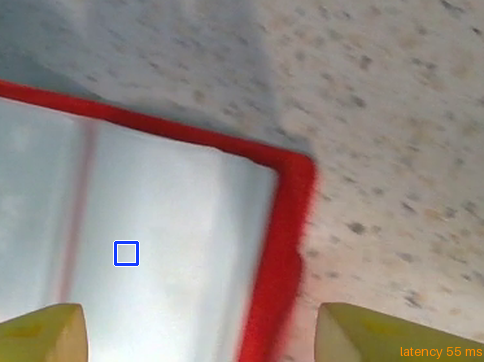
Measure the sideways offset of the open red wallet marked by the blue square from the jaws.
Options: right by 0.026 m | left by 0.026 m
left by 0.026 m

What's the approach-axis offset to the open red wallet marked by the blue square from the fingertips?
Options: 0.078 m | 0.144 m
0.078 m

